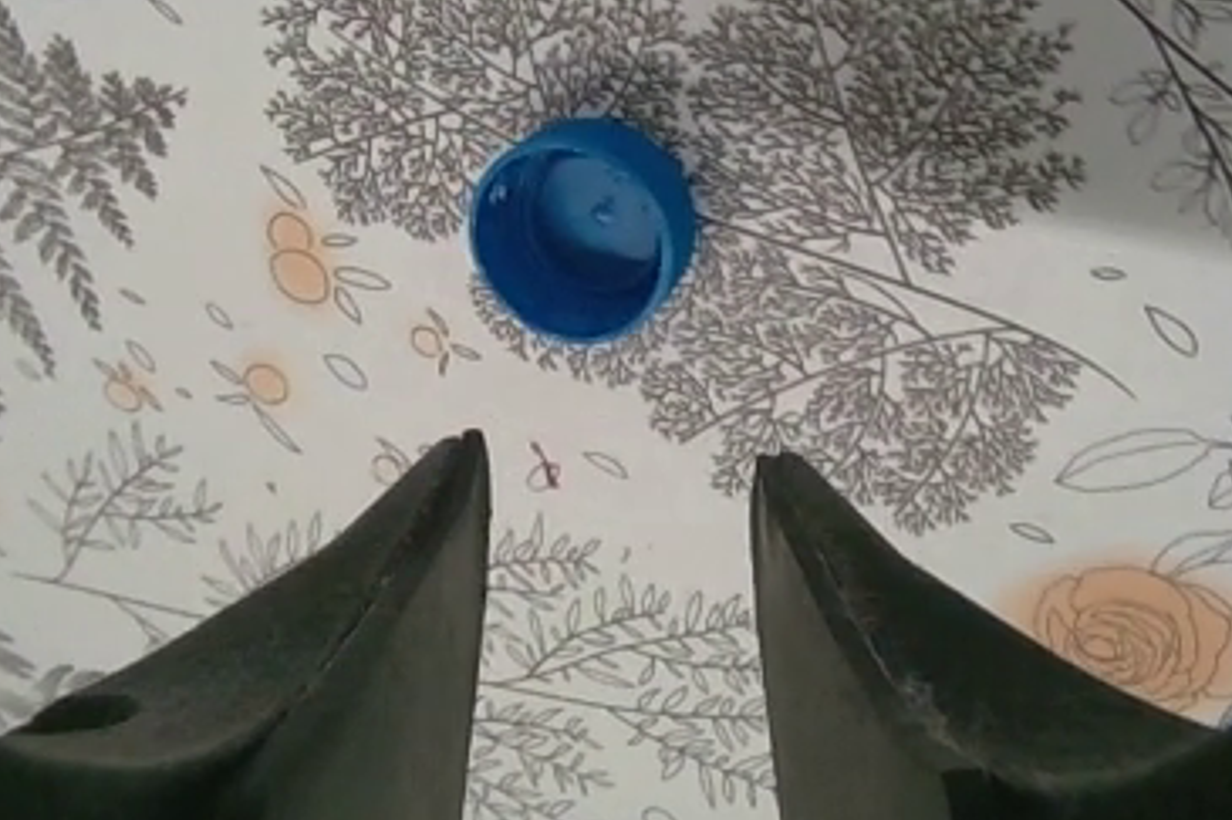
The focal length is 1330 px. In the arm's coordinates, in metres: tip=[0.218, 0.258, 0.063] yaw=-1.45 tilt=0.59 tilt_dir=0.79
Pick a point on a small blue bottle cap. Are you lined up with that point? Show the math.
Small blue bottle cap: pixel (585, 207)
Spot straight below the gripper: (761, 298)
Gap right in the image: about -0.027 m
Gap up in the image: about 0.011 m
Image right, in the arm's axes = (cos(yaw), sin(yaw)) = (cos(-1.45), sin(-1.45)) = (0.121, -0.993)
Image up, in the arm's axes = (-sin(yaw), cos(yaw)) = (0.993, 0.121)
Move = gap right * image right + gap up * image up = -0.027 * (0.121, -0.993) + 0.011 * (0.993, 0.121) = (0.008, 0.028) m
New position = tip + move = (0.218, 0.258) + (0.008, 0.028) = (0.226, 0.286) m
Distance to move = sqrt(0.008^2 + 0.028^2) = 0.029 m
Lined up (within 0.02 m)? 0.029 >= 0.02, so no
